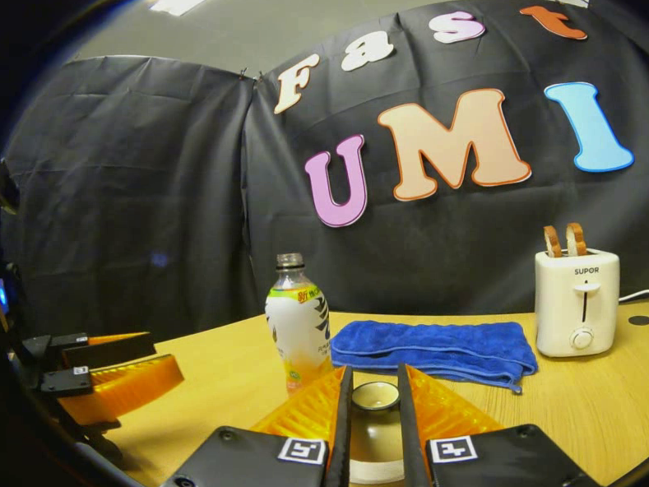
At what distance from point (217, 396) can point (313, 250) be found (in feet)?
2.205

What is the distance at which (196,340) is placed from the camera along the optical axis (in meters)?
0.611

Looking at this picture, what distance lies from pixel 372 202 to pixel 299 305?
609 millimetres

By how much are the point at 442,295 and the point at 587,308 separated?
0.454 metres

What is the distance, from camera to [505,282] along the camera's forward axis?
539mm

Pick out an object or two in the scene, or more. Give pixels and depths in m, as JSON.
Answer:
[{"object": "teacup lid", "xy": [376, 397], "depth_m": 0.111}]

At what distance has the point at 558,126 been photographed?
40.7cm

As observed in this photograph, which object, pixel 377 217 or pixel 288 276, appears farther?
pixel 377 217

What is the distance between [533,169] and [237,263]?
114.7 centimetres

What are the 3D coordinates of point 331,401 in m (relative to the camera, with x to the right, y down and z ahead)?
(-0.001, 0.079, 0.098)

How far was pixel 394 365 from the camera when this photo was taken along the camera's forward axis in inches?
13.25

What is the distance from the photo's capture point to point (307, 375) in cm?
23.9

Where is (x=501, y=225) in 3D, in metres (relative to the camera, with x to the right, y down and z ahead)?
(0.429, -0.055, 0.538)

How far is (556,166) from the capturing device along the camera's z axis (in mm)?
426

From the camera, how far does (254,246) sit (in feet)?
3.772

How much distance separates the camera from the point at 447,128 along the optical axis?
62.3 centimetres

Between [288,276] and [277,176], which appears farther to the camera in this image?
[277,176]
